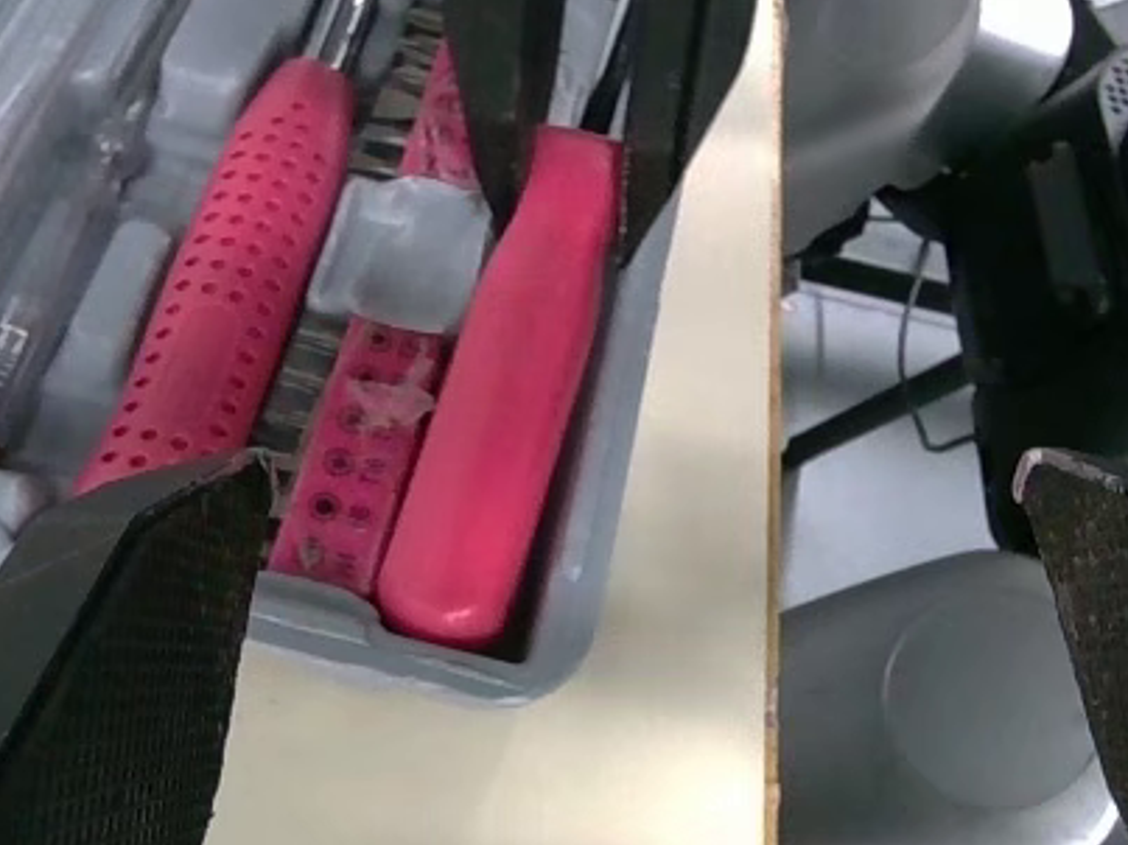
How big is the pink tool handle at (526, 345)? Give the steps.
Actual span ≈ 8.6 cm
Edges: (428, 638), (596, 137)
Span in pixels = sqrt((596 - 428)^2 + (638 - 137)^2) = 528 px
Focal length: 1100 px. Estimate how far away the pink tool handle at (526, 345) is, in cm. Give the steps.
Distance from the camera = focal length * actual span / span in pixels = 1100 * 8.6 / 528 = 17.9 cm
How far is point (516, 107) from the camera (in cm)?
17.4
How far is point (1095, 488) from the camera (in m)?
0.09
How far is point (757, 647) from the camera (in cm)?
18.9
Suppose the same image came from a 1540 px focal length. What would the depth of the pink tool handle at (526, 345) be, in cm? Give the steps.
Distance from the camera = focal length * actual span / span in pixels = 1540 * 8.6 / 528 = 25.1 cm
